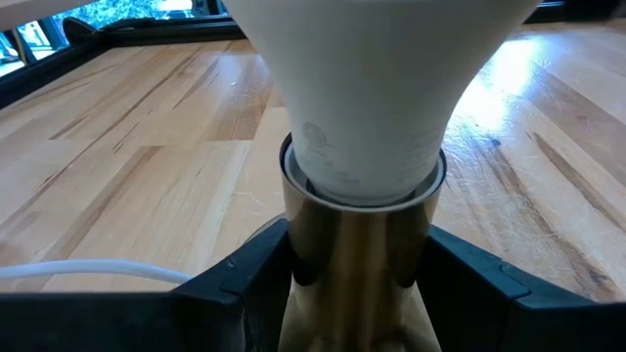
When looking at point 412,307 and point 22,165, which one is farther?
point 22,165

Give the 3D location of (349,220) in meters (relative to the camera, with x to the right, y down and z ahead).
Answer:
(0.008, 0.010, 0.070)

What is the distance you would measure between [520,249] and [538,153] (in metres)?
0.089

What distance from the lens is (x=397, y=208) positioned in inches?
2.72

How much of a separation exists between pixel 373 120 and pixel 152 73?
399mm

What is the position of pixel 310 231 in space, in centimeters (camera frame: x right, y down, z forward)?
(-0.1, 1.3, 7.8)

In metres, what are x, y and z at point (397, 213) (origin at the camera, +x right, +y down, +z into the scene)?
(0.018, 0.008, 0.069)

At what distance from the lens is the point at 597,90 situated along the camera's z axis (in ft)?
0.860

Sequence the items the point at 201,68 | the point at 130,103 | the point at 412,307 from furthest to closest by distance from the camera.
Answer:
the point at 201,68 → the point at 130,103 → the point at 412,307

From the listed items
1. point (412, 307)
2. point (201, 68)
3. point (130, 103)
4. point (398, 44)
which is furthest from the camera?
point (201, 68)

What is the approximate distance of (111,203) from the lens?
7.47 inches

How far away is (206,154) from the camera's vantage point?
0.228 meters

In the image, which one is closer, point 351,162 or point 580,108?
point 351,162

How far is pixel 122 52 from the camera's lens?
1.516 feet

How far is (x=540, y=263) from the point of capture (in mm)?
137

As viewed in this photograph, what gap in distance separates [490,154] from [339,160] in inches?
6.97

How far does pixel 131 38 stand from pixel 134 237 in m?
0.457

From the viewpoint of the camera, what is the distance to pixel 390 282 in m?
0.088

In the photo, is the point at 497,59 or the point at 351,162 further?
the point at 497,59

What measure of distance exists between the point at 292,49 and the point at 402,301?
0.084 meters

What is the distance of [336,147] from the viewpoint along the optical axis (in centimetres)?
6.1

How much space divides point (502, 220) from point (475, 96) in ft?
0.495

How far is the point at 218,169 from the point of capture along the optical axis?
0.691 feet
